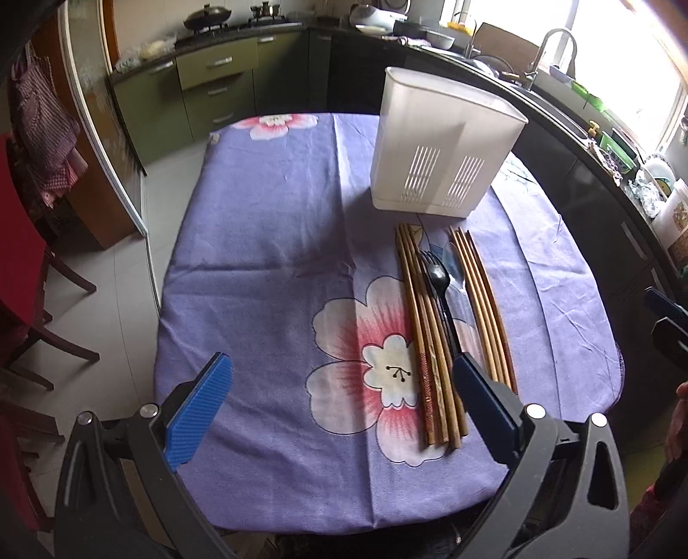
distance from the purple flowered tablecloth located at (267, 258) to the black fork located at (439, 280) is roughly 17 centimeters
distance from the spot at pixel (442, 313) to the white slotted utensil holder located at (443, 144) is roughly 16 centimeters
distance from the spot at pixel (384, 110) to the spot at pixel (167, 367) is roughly 32 centimeters
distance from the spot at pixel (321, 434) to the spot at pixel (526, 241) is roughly 35 centimeters
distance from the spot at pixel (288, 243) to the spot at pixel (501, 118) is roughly 25 centimeters
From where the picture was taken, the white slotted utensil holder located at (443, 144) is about 21 centimeters away.
